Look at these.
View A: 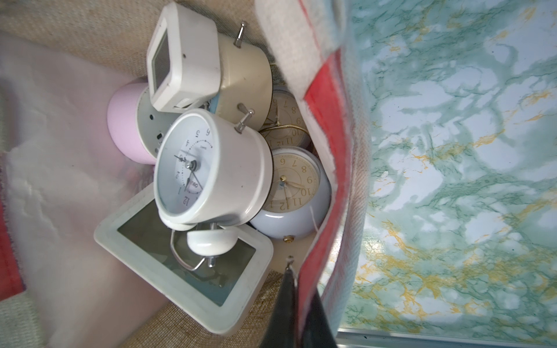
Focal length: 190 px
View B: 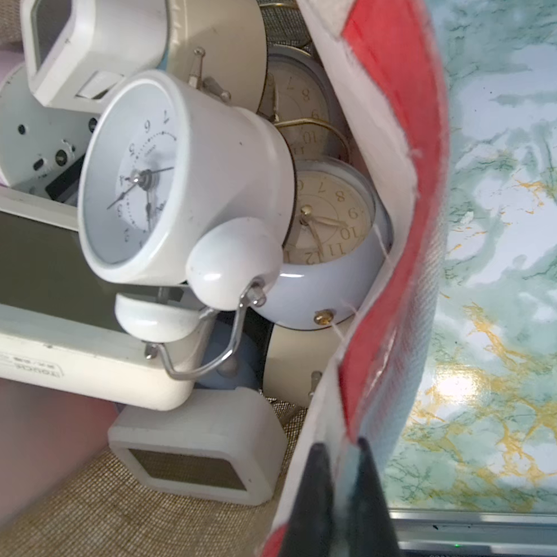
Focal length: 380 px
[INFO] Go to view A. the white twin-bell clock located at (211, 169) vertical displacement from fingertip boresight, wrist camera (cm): up 3.5
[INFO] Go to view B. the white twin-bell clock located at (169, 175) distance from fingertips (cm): 9.7
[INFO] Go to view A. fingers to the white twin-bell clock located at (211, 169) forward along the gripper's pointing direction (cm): 4.6
